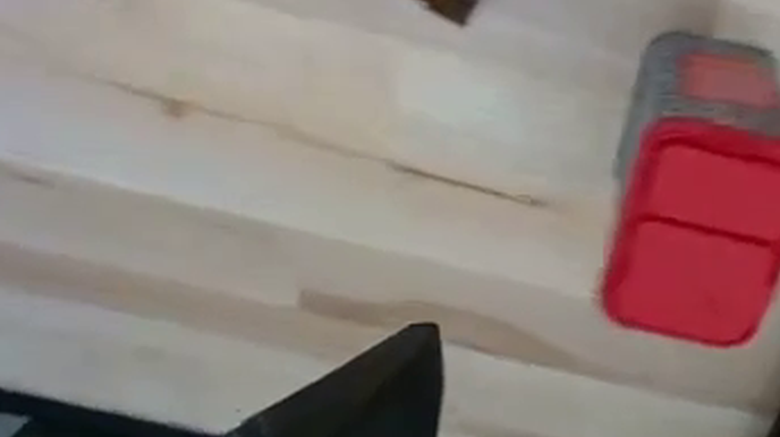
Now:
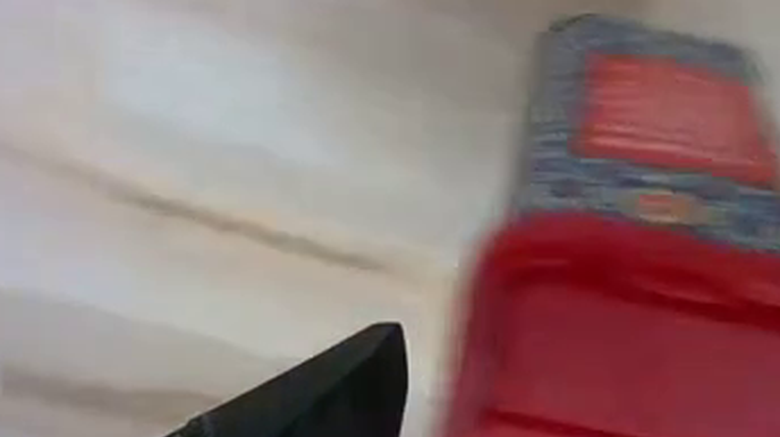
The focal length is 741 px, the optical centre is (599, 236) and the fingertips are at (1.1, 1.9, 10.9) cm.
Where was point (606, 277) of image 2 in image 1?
[702, 143]
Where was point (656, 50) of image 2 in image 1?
[717, 50]
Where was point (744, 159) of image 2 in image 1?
[765, 100]
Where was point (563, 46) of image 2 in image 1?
[662, 50]
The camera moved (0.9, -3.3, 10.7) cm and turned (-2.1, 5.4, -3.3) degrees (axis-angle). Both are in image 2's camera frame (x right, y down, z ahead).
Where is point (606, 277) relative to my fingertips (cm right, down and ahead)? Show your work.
Same point in image 1: (702, 143)
Lens distortion: small
With the camera's turn undone = (702, 143) rotated by (2.1, -5.4, 3.3) degrees = (638, 120)
Disparity in y = 120 − 277 = -157 px
Pixels from centre = 120 − 236 = -116 px
Depth = (focal length × move down − pixels from centre × move ahead) ÷ disparity = (741 × (-3.3) − (-116) × 10.7) ÷ (-157) = (-2445.3 − (-1241.2)) ÷ (-157) = -1204.1 ÷ (-157) = 7.7 cm
Right of the camera = (x − centre x) × depth ÷ focal length = (606 − 599) × 7.7 ÷ 741 = 0.1 cm
Down from the camera = (y − centre y) × depth ÷ focal length = (277 − 236) × 7.7 ÷ 741 = 0.4 cm
From the fingertips = (right, down, depth) − fingertips = (0.1, 0.4, 7.7) − (1.1, 1.9, 10.9) = (-1.0, -1.5, -3.2) cm
Between the fingers? no
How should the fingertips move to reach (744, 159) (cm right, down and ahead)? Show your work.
Same point in image 1: (765, 100)
Lens distortion: small
With the camera's turn undone = (765, 100) rotated by (2.1, -5.4, 3.3) degrees = (702, 82)
Disparity in y = 82 − 159 = -77 px
Pixels from centre = 82 − 236 = -154 px
Depth = (focal length × move down − pixels from centre × move ahead) ÷ disparity = (741 × (-3.3) − (-154) × 10.7) ÷ (-77) = (-2445.3 − (-1647.8)) ÷ (-77) = -797.5 ÷ (-77) = 10.4 cm
Right of the camera = (x − centre x) × depth ÷ focal length = (744 − 599) × 10.4 ÷ 741 = 2.0 cm
Down from the camera = (y − centre y) × depth ÷ focal length = (159 − 236) × 10.4 ÷ 741 = -1.1 cm
From the fingertips = (right, down, depth) − fingertips = (2.0, -1.1, 10.4) − (1.1, 1.9, 10.9) = (0.9, -3.0, -0.5) cm
Between the fingers? no
